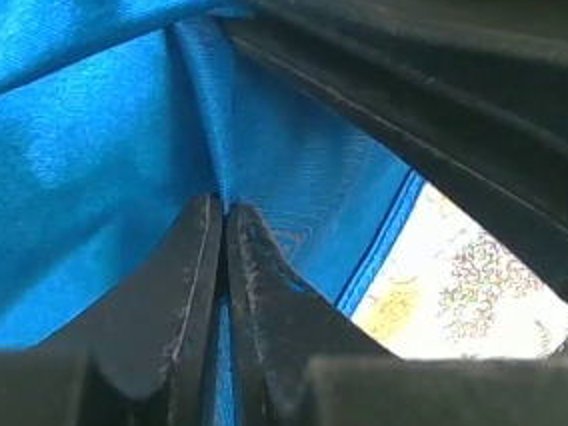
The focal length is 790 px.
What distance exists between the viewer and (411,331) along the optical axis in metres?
0.268

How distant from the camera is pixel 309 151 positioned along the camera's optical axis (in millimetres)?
179

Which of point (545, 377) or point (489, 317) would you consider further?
point (489, 317)

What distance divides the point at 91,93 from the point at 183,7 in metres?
0.023

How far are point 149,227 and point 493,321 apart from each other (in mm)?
182

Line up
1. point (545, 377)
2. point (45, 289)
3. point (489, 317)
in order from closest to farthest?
point (545, 377)
point (45, 289)
point (489, 317)

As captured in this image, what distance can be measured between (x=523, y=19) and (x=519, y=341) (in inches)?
9.52

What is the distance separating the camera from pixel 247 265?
0.353ft

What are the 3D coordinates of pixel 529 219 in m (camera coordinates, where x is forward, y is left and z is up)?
(0.121, -0.036, -0.001)

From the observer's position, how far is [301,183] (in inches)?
7.17

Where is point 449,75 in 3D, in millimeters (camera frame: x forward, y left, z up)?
(113, -24, 20)

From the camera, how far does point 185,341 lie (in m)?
0.083

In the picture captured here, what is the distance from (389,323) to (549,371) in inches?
8.87

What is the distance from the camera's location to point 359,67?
0.421ft

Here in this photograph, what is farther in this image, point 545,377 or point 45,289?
point 45,289

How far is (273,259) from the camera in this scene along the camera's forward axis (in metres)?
0.111

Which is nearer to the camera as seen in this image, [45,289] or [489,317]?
[45,289]

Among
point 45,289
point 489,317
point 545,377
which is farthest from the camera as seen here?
point 489,317

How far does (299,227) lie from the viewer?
186mm

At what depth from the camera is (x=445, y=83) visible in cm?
11.6

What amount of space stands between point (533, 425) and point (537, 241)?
94 millimetres

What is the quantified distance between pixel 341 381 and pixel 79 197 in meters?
0.121

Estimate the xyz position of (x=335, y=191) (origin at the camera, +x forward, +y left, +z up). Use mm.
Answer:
(190, -12, 6)
